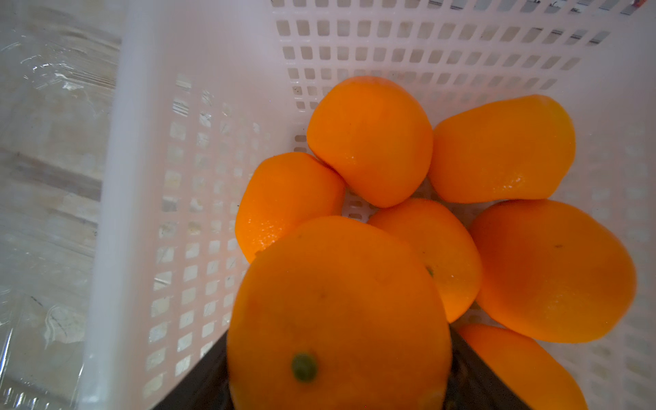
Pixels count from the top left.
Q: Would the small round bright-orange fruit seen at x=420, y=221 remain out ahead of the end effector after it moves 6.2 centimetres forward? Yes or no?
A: No
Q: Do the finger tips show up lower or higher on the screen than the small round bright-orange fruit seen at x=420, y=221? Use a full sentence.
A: The finger tips are lower in the picture.
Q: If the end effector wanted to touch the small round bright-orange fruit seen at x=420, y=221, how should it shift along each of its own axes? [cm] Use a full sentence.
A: Using the gripper's own axes, the move from the fingertips to the small round bright-orange fruit seen at x=420, y=221 is 4.9 centimetres to the right, 2.2 centimetres up and 4.7 centimetres forward.
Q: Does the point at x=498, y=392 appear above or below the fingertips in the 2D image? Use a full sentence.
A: In the 2D image, the point at x=498, y=392 is below the fingertips.
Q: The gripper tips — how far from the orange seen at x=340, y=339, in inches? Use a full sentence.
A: The distance separating the orange seen at x=340, y=339 from the fingertips is 1.5 inches.
